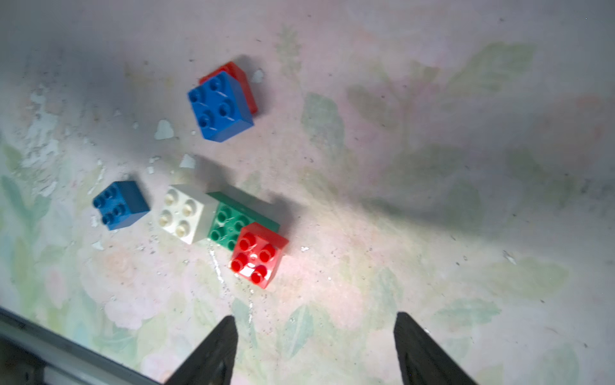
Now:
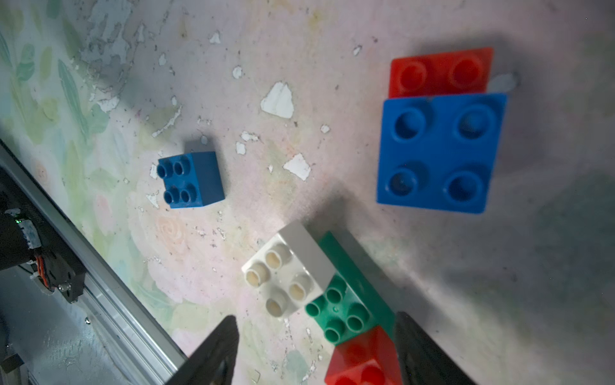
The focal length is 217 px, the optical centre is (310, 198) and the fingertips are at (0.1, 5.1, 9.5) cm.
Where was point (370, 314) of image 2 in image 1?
[249, 219]
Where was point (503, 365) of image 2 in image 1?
[336, 214]
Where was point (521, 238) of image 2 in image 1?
[302, 138]
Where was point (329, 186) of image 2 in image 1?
[208, 163]
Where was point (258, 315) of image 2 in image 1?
[200, 289]
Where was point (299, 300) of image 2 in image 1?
[202, 229]
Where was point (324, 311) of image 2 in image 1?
[225, 235]
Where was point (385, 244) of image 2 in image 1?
[250, 180]
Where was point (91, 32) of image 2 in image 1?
[29, 145]
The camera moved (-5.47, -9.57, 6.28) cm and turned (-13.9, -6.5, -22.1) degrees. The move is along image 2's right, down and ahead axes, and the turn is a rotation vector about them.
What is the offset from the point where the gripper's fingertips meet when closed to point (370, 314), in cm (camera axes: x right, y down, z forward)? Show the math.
In image 1: (249, 219)
Lens distortion: small
Without the rotation = (249, 219) rotated by (13.9, 6.5, 22.1) degrees = (280, 148)
Shift in y = 148 - 314 = -166 px
Pixels from centre = 148 - 198 = -50 px
Depth = (focal length * move down - pixels from centre * move ahead) / shift = (217 * (-9.57) - (-50) * 6.28) / (-166) = (-2076.69 - (-314)) / (-166) = -1762.69 / (-166) = 10.6 cm
Right of the camera ~ 3.0 cm
Down from the camera ~ 5.3 cm
From the fingertips = (right, down, depth) - fingertips = (3.0, 5.3, 10.6) - (0.1, 5.1, 9.5) = (2.9, 0.2, 1.1) cm
If I closed now, would that point be between the fingertips? maybe
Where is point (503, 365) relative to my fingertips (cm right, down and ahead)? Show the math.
In image 1: (336, 214)
Lens distortion: small
Without the rotation = (336, 214) rotated by (13.9, 6.5, 22.1) degrees = (363, 176)
Shift in y = 176 - 365 = -189 px
Pixels from centre = 176 - 198 = -22 px
Depth = (focal length * move down - pixels from centre * move ahead) / shift = (217 * (-9.57) - (-22) * 6.28) / (-189) = (-2076.69 - (-138.16)) / (-189) = -1938.53 / (-189) = 10.3 cm
Right of the camera ~ 9.2 cm
Down from the camera ~ 7.5 cm
From the fingertips = (right, down, depth) - fingertips = (9.2, 7.5, 10.3) - (0.1, 5.1, 9.5) = (9.1, 2.4, 0.8) cm
If I closed now, would that point be between the fingertips? no
